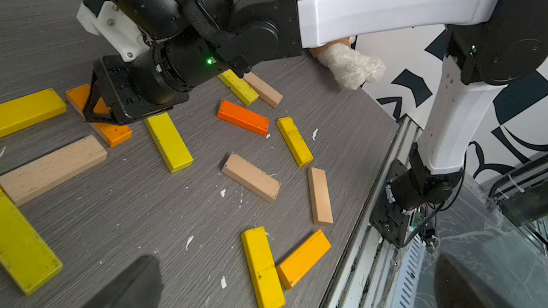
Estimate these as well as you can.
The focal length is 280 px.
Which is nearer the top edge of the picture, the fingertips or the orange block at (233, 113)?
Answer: the orange block at (233, 113)
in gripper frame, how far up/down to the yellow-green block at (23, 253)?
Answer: down by 12.8 centimetres
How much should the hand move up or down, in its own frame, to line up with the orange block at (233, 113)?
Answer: down by 12.9 centimetres
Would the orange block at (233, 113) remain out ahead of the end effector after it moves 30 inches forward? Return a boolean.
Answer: false
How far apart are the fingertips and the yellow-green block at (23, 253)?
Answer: approx. 28.8 centimetres
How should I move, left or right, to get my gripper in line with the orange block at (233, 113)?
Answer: left
